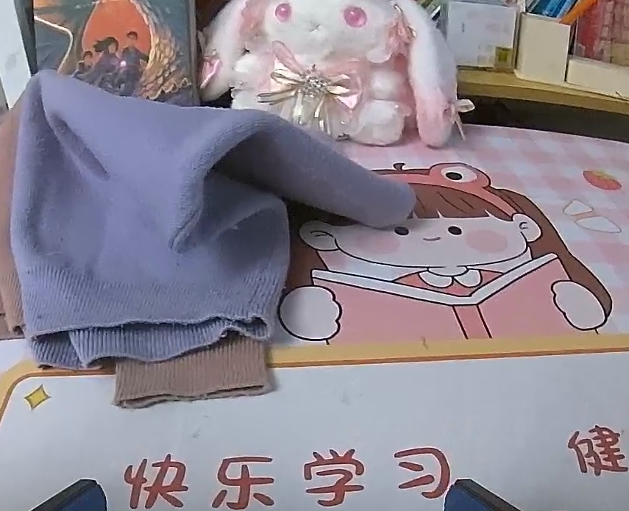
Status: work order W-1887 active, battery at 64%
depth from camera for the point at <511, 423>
9.0 inches.
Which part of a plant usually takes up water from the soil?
The roots
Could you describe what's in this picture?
A crumpled purple knit item with a brown ribbed piece under it lies on a desk surface printed with a cartoon girl reading a book and red Chinese characters. Behind it sit a white and pink plush rabbit and an illustrated cover, with some books off to the right. Two dark gripper tips poke in at the bottom edge.
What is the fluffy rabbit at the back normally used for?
Cuddling, play or decoration
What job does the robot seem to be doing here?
Probably picking up or tidying the knitwear
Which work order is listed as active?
W-1887
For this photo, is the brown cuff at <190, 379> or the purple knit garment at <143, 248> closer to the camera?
The brown cuff.
